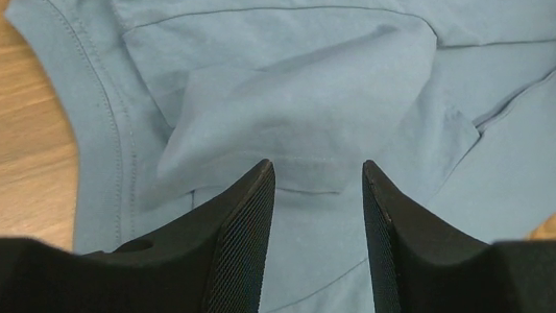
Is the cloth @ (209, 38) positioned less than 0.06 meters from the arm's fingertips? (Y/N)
N.
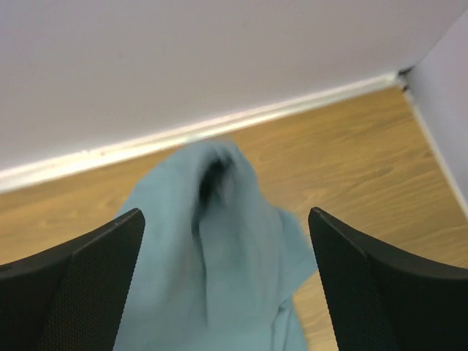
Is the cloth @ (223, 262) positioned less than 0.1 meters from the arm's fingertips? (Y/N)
N.
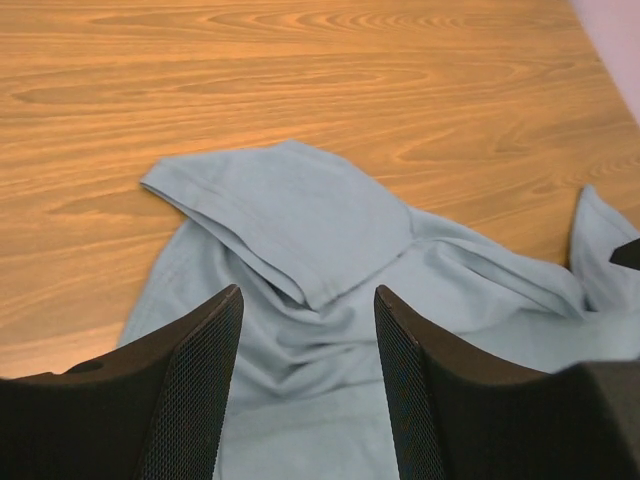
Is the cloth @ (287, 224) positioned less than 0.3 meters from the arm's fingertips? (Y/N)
Y.
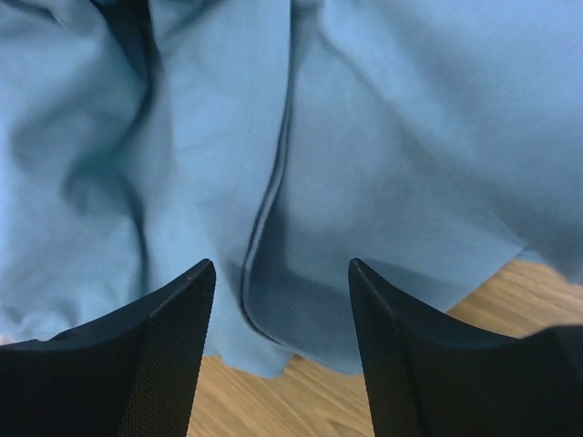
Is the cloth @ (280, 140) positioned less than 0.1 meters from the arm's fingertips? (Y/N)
Y.
